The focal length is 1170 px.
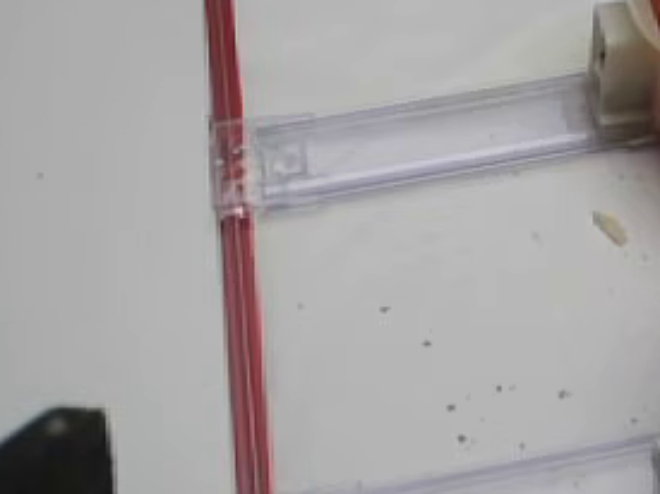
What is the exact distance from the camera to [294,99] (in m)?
0.42

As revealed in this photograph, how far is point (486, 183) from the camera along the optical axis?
0.39 m

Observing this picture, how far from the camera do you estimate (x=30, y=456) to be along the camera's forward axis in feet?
0.35

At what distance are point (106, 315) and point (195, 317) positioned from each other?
2.9 centimetres

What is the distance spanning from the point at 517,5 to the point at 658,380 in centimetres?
16.0

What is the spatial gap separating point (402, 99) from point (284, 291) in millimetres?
85

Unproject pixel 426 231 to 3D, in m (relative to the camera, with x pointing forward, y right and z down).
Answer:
(0.387, 0.032, -0.005)

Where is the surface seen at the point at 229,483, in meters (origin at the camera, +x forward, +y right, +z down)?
(0.351, -0.029, 0.069)

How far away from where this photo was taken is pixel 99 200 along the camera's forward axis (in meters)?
0.41

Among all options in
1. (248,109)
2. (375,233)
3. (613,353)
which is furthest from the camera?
(248,109)

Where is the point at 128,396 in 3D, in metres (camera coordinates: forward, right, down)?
(0.372, -0.061, 0.046)

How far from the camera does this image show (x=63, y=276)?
1.310 feet

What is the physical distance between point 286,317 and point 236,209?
0.152 feet

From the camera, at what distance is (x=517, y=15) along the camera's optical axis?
1.416 feet

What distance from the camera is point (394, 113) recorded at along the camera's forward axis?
0.41 meters

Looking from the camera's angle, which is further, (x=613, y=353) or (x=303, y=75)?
(x=303, y=75)

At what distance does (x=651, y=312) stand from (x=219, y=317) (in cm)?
13.7

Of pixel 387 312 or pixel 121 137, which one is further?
pixel 121 137

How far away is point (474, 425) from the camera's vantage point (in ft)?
1.14

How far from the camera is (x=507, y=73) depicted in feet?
1.37

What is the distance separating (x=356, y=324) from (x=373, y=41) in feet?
0.39

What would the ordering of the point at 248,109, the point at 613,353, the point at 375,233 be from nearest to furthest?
the point at 613,353 → the point at 375,233 → the point at 248,109
